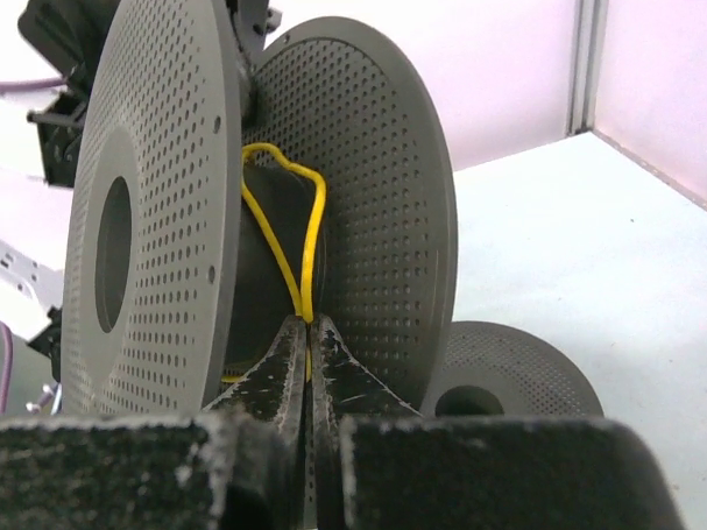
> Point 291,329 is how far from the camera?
5.0 inches, roughly.
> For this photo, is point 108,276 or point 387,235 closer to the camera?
Pretty sure it's point 387,235.
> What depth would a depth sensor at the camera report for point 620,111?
Roughly 31.0 inches.
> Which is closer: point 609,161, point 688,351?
It's point 688,351.
